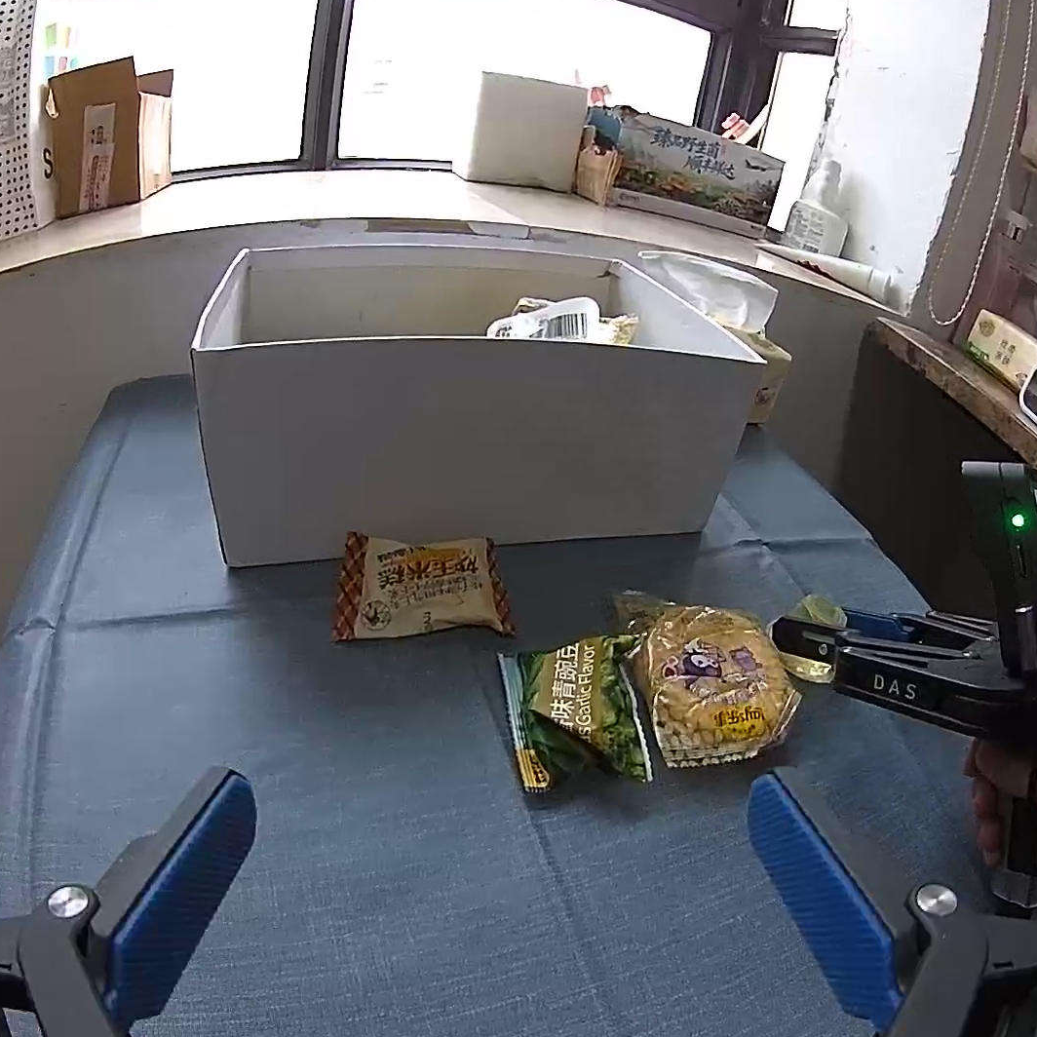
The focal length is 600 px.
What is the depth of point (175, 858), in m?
0.077
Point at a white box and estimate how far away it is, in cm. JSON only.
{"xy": [357, 397], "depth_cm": 24.1}
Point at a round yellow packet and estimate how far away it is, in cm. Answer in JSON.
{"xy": [713, 682], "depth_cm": 25.4}
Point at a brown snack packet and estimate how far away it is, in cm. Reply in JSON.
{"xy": [395, 590], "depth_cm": 27.1}
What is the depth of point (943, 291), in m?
0.571
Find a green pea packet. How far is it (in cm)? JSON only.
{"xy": [573, 709], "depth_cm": 22.8}
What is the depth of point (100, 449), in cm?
35.3
